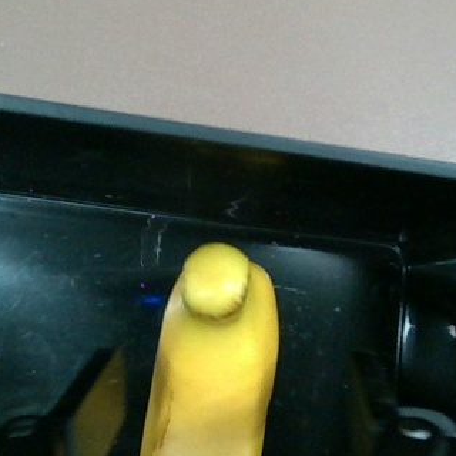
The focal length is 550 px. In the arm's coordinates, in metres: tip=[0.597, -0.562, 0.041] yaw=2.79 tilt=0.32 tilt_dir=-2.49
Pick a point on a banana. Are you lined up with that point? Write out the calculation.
Banana: at (215, 386)
Going straight down, the gripper lands at: (234, 401)
Error right in the picture: about -0.007 m
Error up in the picture: about 0.007 m
Picture right, in the arm's axes = (cos(yaw), sin(yaw)) = (cos(2.79), sin(2.79)) = (-0.939, 0.344)
Picture up, in the arm's axes = (-sin(yaw), cos(yaw)) = (-0.344, -0.939)
Move = error right * picture right + error up * picture up = -0.007 * (-0.939, 0.344) + 0.007 * (-0.344, -0.939) = (0.004, -0.009) m
Target = tip + move = (0.597, -0.562) + (0.004, -0.009) = (0.601, -0.571) m
Length of the move = sqrt(0.004^2 + (-0.009)^2) = 0.010 m
Lined up (within 0.02 m)? 0.010 < 0.02, so yes
